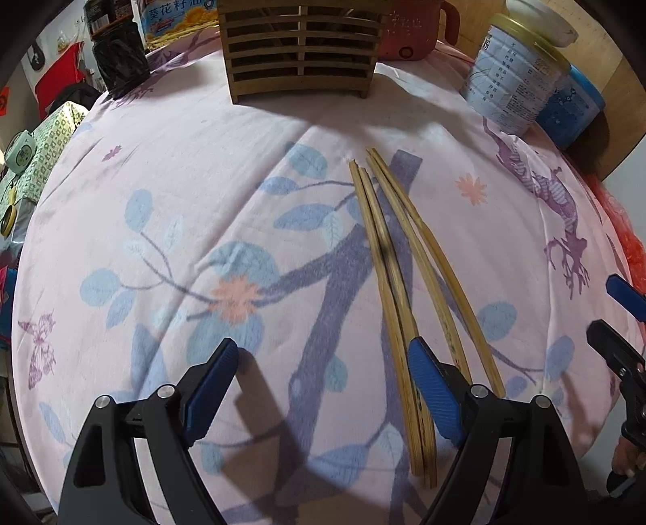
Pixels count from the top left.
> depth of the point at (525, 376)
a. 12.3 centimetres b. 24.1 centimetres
a
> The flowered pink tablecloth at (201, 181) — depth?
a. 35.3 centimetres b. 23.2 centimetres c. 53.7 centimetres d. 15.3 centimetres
d
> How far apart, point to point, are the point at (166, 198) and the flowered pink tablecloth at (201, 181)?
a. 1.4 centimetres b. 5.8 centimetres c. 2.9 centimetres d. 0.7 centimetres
c
